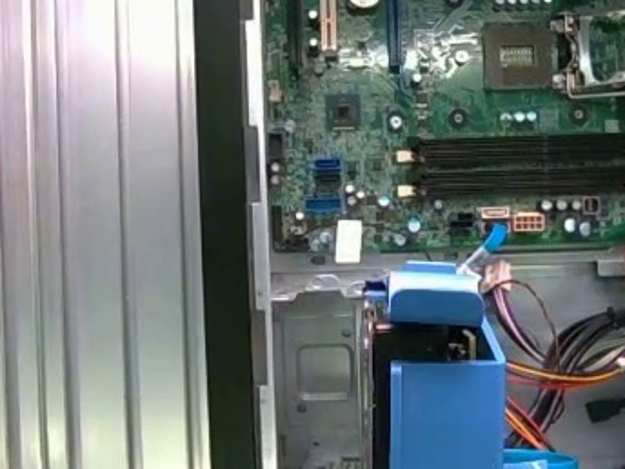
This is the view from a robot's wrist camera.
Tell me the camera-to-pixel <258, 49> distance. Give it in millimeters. 306mm.
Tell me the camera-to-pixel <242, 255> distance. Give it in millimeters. 297mm.
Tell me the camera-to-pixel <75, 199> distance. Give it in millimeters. 487mm.
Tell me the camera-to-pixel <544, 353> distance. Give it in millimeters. 415mm.
